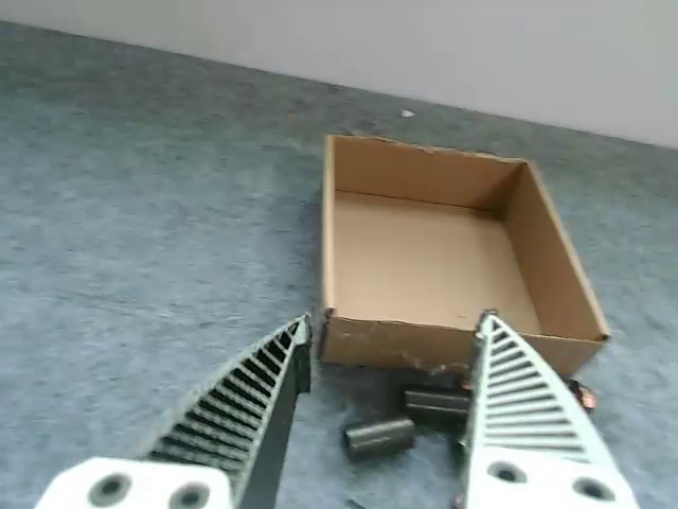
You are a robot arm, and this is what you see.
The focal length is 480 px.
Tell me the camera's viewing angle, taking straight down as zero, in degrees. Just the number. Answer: 42
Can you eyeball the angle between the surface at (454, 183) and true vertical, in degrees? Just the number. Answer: 3
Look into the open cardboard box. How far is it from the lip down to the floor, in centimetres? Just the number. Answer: 5.0
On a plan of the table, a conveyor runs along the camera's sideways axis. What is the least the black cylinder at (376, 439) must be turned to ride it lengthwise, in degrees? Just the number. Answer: 12
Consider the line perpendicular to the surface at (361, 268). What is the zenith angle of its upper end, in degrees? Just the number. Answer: 1
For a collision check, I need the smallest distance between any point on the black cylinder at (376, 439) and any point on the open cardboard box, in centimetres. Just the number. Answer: 3.2
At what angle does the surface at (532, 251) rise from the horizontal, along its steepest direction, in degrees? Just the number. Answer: 89
